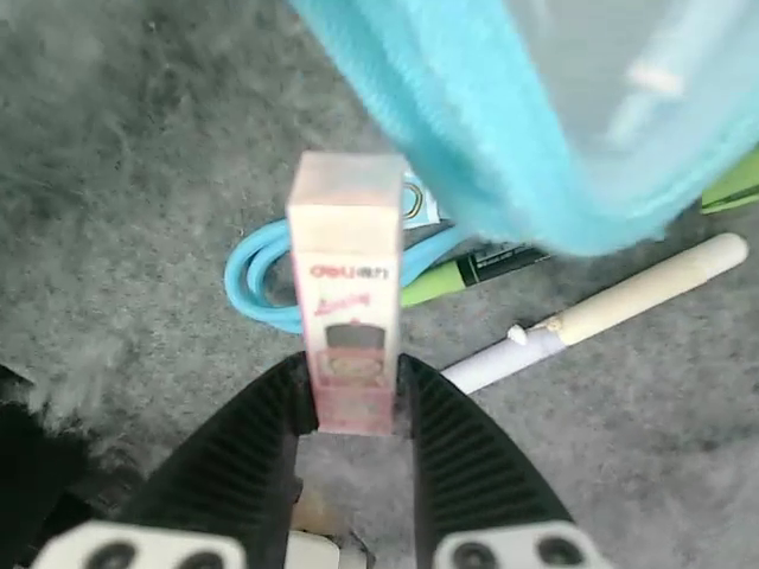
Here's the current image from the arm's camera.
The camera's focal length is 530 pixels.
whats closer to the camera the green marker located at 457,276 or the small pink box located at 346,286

The small pink box.

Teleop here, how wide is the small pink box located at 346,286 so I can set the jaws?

2.0 cm.

